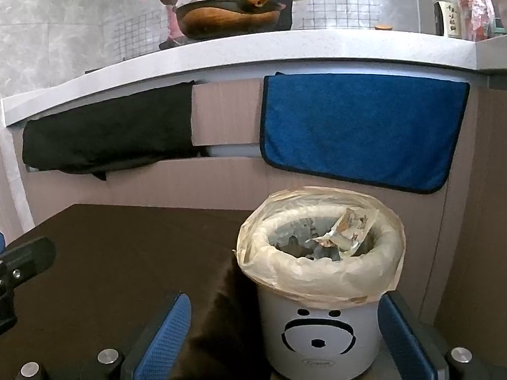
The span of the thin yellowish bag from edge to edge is 256 mm.
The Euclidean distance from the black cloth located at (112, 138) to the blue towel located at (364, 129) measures 546 mm.
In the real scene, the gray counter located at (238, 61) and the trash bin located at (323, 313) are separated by 438 mm, point to point.
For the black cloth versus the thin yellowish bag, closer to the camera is the thin yellowish bag.
